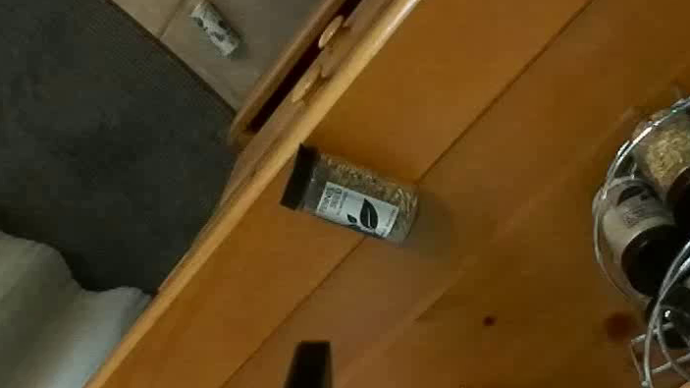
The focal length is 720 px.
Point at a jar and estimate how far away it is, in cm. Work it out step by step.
Position in the image: (337, 191)
Edges: (291, 174), (414, 218)
Size in pixels = √((414 - 291)² + (218 - 174)²) = 131 px
Physical size ≈ 8.7 cm
Distance from the camera = focal length · physical size / size in pixels = 720 · 8.7 / 131 = 47.8 cm
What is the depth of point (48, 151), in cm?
148.2
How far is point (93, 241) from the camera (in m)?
1.586
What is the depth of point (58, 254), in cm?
158.3
